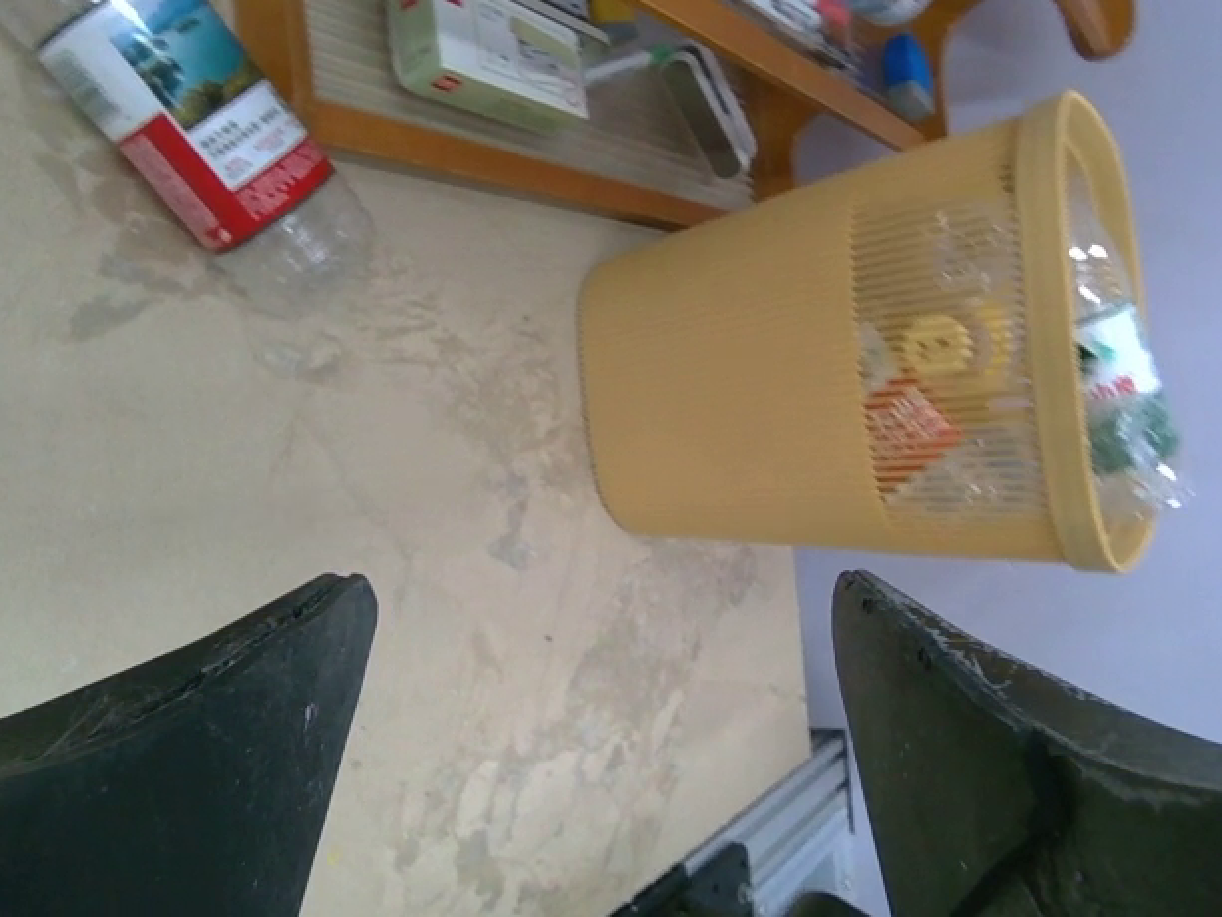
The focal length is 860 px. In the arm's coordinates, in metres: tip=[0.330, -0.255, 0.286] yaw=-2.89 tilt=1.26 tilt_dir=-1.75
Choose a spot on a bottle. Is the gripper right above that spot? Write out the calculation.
Bottle: at (122, 28)
Where the gripper would land: (20, 599)
Offset right in the picture: about -0.016 m, after correcting for the viewing angle (in raw pixels, the point is right of the landing spot)
Offset up in the picture: about 0.195 m
Picture right, in the arm's axes = (cos(yaw), sin(yaw)) = (cos(-2.89), sin(-2.89)) = (-0.969, -0.249)
Picture up, in the arm's axes = (-sin(yaw), cos(yaw)) = (0.249, -0.969)
Move = offset right * picture right + offset up * picture up = -0.016 * (-0.969, -0.249) + 0.195 * (0.249, -0.969) = (0.064, -0.185) m
New position = tip + move = (0.330, -0.255) + (0.064, -0.185) = (0.394, -0.440) m
Length of the move = sqrt(0.064^2 + (-0.185)^2) = 0.196 m
Lined up (within 0.02 m)? 0.196 >= 0.02, so no
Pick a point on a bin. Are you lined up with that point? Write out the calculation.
Bin: at (832, 377)
Where the gripper would land: (20, 599)
Offset right in the picture: about 0.289 m
Offset up in the picture: about 0.119 m
Picture right, in the arm's axes = (cos(yaw), sin(yaw)) = (cos(-2.89), sin(-2.89)) = (-0.969, -0.249)
Picture up, in the arm's axes = (-sin(yaw), cos(yaw)) = (0.249, -0.969)
Move = offset right * picture right + offset up * picture up = 0.289 * (-0.969, -0.249) + 0.119 * (0.249, -0.969) = (-0.250, -0.187) m
New position = tip + move = (0.330, -0.255) + (-0.250, -0.187) = (0.080, -0.442) m
Length of the move = sqrt((-0.250)^2 + (-0.187)^2) = 0.312 m
Lined up (within 0.02 m)? 0.312 >= 0.02, so no
